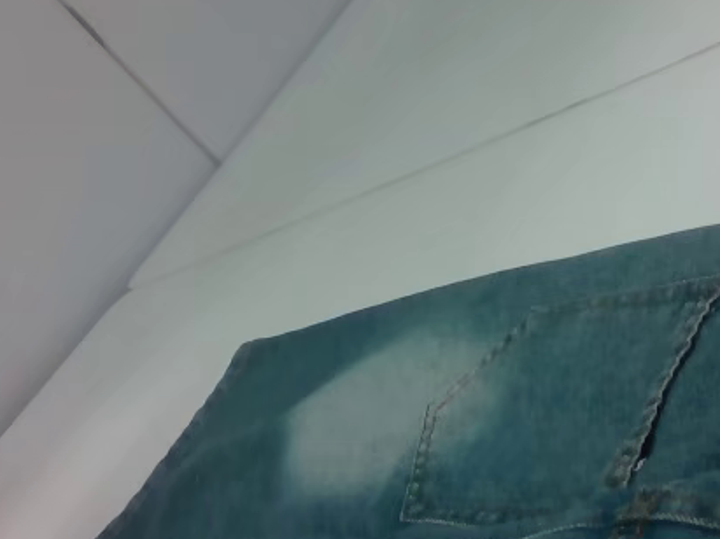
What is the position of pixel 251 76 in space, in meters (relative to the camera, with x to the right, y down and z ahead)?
(-0.123, -0.221, 1.230)

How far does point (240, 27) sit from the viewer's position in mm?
1229

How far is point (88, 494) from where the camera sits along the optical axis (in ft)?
2.393

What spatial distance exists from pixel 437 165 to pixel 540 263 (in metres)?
0.226

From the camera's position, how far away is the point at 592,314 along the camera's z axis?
44.5 centimetres

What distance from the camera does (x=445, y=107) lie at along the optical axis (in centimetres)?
79.9

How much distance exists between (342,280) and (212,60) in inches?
22.77

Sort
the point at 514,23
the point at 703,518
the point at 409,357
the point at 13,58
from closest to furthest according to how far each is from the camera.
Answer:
the point at 703,518, the point at 409,357, the point at 514,23, the point at 13,58

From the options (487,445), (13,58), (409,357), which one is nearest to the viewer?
(487,445)

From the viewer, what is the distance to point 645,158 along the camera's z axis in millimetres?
525

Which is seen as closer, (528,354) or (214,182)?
(528,354)

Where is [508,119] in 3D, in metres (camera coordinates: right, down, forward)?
(0.097, -0.098, 0.692)

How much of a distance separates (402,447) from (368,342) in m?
0.112

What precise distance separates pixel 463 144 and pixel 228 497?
0.291 metres

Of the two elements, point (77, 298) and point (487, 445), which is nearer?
point (487, 445)

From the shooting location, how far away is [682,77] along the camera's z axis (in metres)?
0.562

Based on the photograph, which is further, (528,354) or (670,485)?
(528,354)

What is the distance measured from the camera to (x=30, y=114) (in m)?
1.059

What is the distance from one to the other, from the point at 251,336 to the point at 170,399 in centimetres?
7.6

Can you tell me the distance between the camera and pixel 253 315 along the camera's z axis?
0.764 m

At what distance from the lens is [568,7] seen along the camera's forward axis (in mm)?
773

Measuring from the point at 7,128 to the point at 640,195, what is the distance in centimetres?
72.3

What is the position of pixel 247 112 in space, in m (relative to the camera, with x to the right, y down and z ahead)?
(-0.127, -0.178, 1.221)
